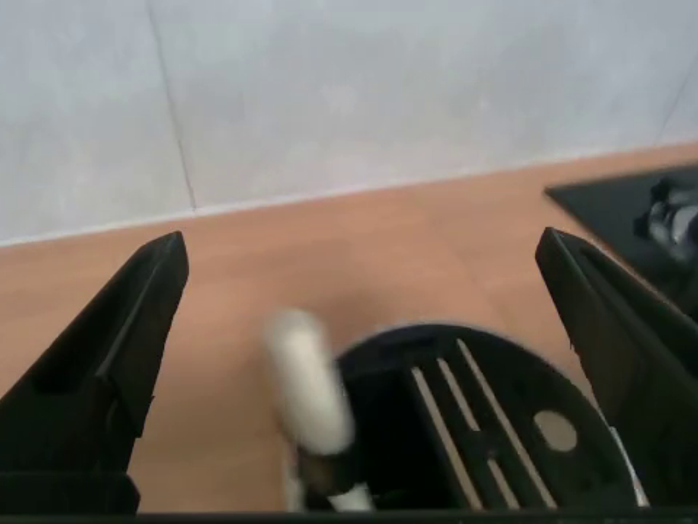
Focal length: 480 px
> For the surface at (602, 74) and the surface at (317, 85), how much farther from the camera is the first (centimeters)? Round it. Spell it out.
Fifteen centimetres.
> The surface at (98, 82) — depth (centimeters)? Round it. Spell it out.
Fifty-two centimetres.
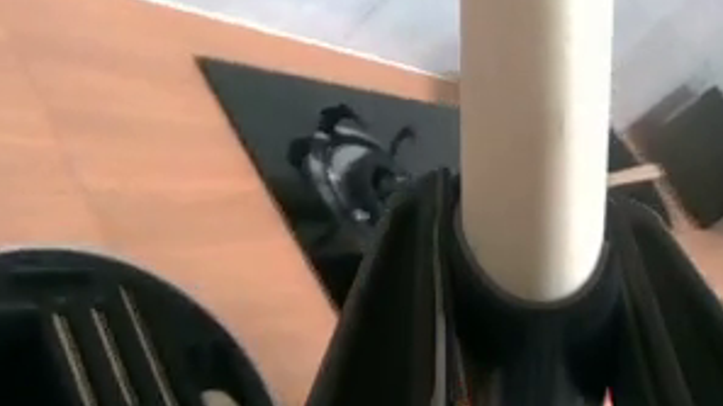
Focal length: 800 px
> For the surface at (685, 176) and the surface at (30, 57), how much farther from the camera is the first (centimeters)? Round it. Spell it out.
One hundred five centimetres.
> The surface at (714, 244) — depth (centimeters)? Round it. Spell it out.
One hundred sixty-two centimetres.
